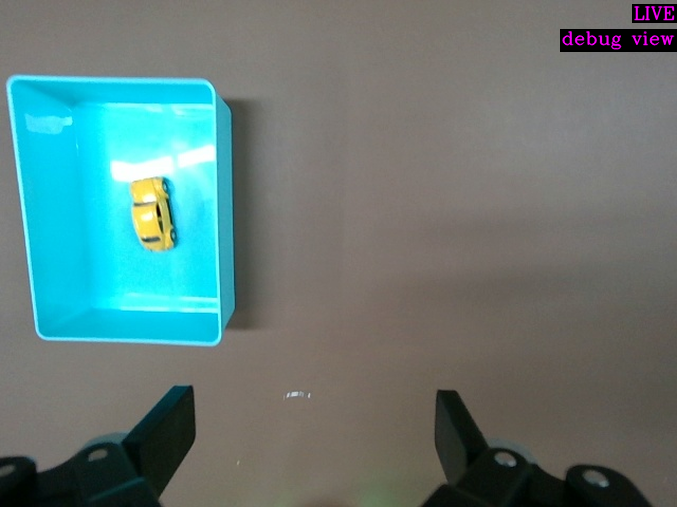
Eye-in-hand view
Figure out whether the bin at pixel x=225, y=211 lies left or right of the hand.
Left.
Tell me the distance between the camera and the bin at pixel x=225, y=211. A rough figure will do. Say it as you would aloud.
Fifty-four centimetres.
